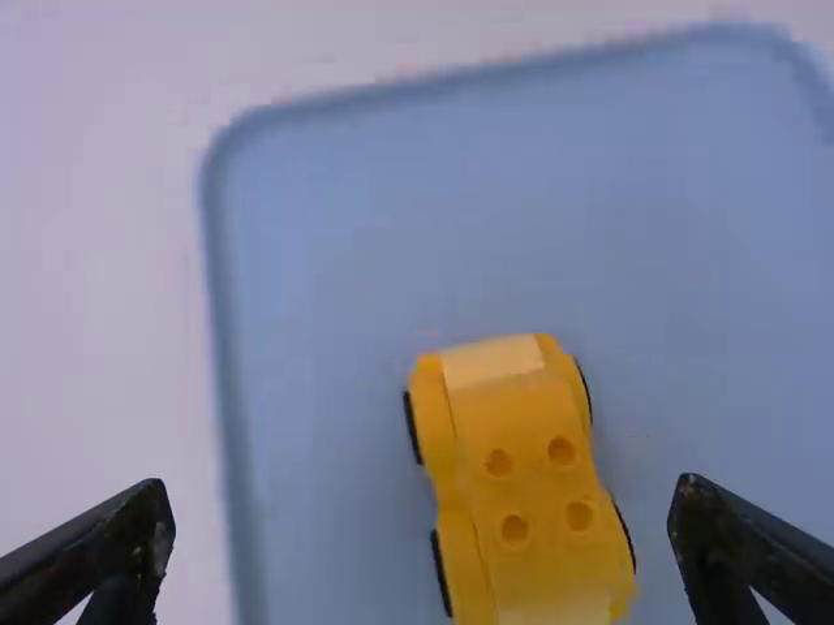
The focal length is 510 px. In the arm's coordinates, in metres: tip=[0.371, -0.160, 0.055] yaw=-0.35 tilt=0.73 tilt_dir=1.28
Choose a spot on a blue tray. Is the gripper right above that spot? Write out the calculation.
Blue tray: pixel (313, 272)
Spot straight below the gripper: (433, 488)
Offset right in the picture ≈ -0.049 m
Offset up in the picture ≈ 0.082 m
Picture right, in the arm's axes = (cos(yaw), sin(yaw)) = (cos(-0.35), sin(-0.35)) = (0.939, -0.343)
Picture up, in the arm's axes = (-sin(yaw), cos(yaw)) = (0.343, 0.939)
Move = offset right · picture right + offset up · picture up = -0.049 · (0.939, -0.343) + 0.082 · (0.343, 0.939) = (-0.018, 0.094) m
New position = tip + move = (0.371, -0.160) + (-0.018, 0.094) = (0.353, -0.066) m
Length of the move = √((-0.018)² + 0.094²) = 0.096 m
Lined up (within 0.02 m)? 0.096 ≥ 0.02, so no
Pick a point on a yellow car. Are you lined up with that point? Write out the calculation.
Yellow car: pixel (531, 449)
Spot straight below the gripper: (433, 488)
Offset right in the picture ≈ 0.026 m
Offset up in the picture ≈ 0.011 m
Picture right, in the arm's axes = (cos(yaw), sin(yaw)) = (cos(-0.35), sin(-0.35)) = (0.939, -0.343)
Picture up, in the arm's axes = (-sin(yaw), cos(yaw)) = (0.343, 0.939)
Move = offset right · picture right + offset up · picture up = 0.026 · (0.939, -0.343) + 0.011 · (0.343, 0.939) = (0.028, 0.001) m
New position = tip + move = (0.371, -0.160) + (0.028, 0.001) = (0.399, -0.159) m
Length of the move = √(0.028² + 0.001²) = 0.028 m
Lined up (within 0.02 m)? 0.028 ≥ 0.02, so no
